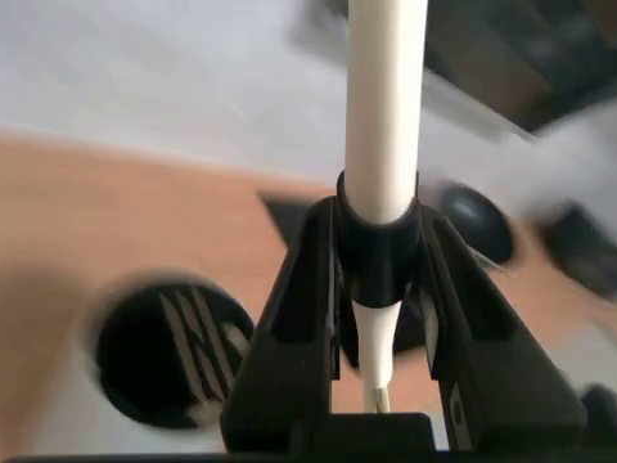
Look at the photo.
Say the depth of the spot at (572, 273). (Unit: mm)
1378 mm
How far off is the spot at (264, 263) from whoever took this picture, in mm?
783 mm
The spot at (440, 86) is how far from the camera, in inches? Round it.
35 in
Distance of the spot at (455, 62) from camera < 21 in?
no
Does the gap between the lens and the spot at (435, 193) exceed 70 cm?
yes
